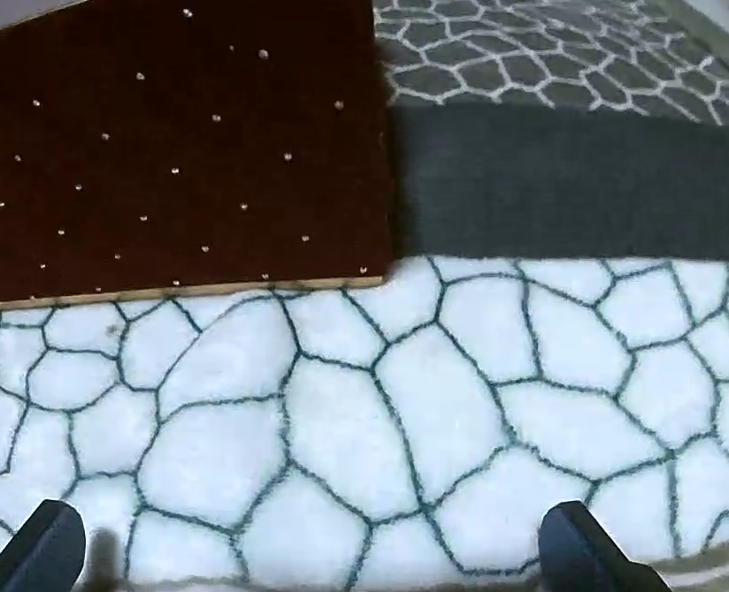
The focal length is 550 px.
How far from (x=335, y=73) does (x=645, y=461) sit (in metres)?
0.11

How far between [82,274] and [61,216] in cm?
2.5

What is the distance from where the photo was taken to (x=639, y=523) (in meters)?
0.11

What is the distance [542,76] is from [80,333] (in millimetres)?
231

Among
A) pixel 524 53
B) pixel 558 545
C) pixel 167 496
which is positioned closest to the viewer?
pixel 558 545

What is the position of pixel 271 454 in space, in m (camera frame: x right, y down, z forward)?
(-0.022, 0.038, 0.125)

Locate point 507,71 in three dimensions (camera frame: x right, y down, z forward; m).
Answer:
(0.071, -0.111, 0.247)

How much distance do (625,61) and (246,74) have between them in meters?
0.25

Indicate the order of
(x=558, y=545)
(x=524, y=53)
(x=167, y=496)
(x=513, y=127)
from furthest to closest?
1. (x=524, y=53)
2. (x=513, y=127)
3. (x=167, y=496)
4. (x=558, y=545)

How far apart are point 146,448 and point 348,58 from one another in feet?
0.34

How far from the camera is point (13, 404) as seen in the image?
13.6 centimetres

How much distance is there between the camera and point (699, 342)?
14.0 cm

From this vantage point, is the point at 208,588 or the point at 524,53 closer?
the point at 208,588

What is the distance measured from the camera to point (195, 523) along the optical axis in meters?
0.11

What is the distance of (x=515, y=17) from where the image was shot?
0.30 metres

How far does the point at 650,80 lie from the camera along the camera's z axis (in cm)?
24.6

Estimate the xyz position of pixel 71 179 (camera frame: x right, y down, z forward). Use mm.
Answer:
(-73, -31, 123)

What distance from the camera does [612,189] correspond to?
185 millimetres

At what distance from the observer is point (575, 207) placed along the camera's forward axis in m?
0.18

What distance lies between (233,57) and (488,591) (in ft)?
0.40

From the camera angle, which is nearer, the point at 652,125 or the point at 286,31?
the point at 286,31

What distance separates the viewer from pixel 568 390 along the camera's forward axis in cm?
13.3
